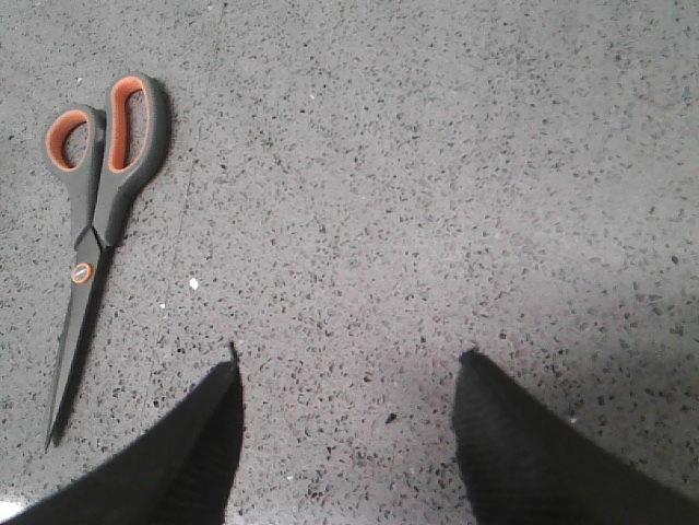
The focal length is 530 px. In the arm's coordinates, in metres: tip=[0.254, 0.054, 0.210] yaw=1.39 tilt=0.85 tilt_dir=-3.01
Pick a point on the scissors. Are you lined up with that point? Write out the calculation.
Scissors: pixel (103, 183)
Spot straight below the gripper: (445, 438)
Error right in the image ≈ -0.163 m
Error up in the image ≈ 0.137 m
Image right, in the arm's axes = (cos(yaw), sin(yaw)) = (cos(1.39), sin(1.39)) = (0.180, 0.984)
Image up, in the arm's axes = (-sin(yaw), cos(yaw)) = (-0.984, 0.180)
Move = error right × image right + error up × image up = -0.163 × (0.180, 0.984) + 0.137 × (-0.984, 0.180) = (-0.164, -0.136) m
New position = tip + move = (0.254, 0.054) + (-0.164, -0.136) = (0.090, -0.082) m
Distance to move = √((-0.164)² + (-0.136)²) = 0.213 m
Lined up (within 0.02 m)? 0.213 ≥ 0.02, so no
